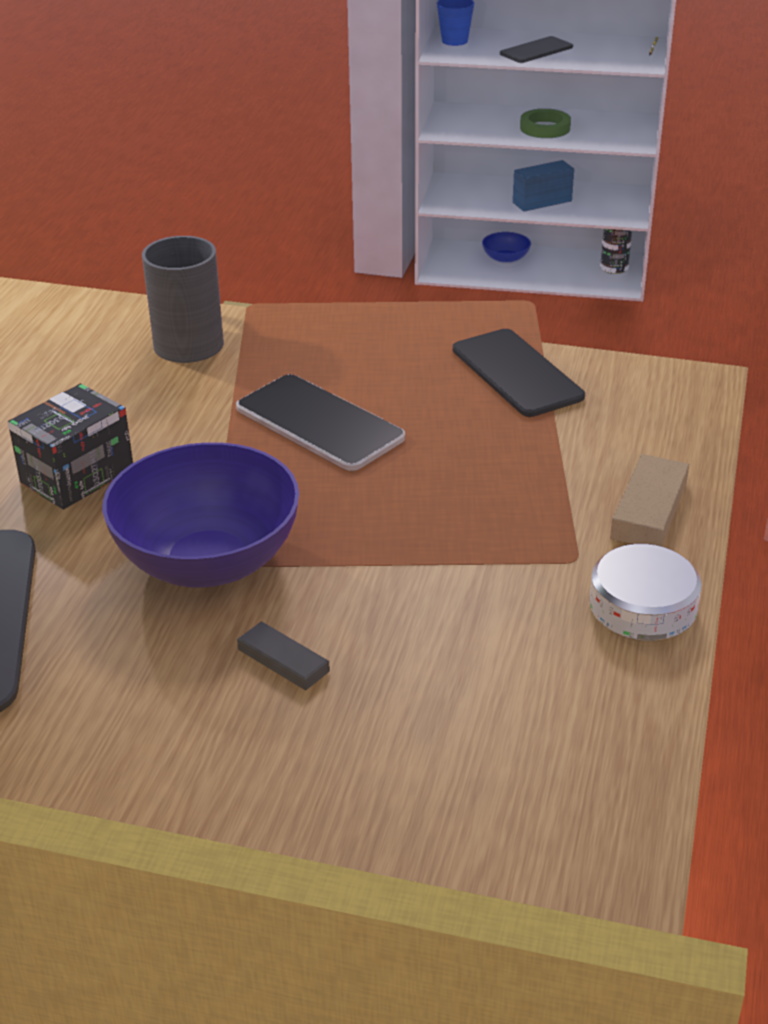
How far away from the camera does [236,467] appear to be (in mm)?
1244

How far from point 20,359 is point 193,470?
331 millimetres

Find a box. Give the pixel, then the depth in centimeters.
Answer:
(649, 501), 123.4 centimeters

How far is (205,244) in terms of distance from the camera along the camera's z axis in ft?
4.768

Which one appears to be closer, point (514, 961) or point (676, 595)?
point (514, 961)

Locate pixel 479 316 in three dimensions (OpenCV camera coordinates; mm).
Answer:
(101, -207, 1535)

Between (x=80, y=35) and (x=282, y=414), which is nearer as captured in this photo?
(x=282, y=414)

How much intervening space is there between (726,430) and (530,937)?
35.70 inches

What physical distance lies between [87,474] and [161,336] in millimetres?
234

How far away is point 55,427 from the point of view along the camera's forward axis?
1.253m

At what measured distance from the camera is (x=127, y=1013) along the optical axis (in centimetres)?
61.4

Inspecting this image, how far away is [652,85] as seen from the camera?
3202mm

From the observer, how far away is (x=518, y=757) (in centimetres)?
103.2

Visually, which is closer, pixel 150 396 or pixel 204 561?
pixel 204 561

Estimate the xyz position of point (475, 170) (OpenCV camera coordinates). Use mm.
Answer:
(214, -799, 3395)

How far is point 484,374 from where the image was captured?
56.20 inches

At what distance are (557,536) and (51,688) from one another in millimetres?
436

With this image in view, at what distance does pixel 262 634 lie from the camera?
111.8 centimetres
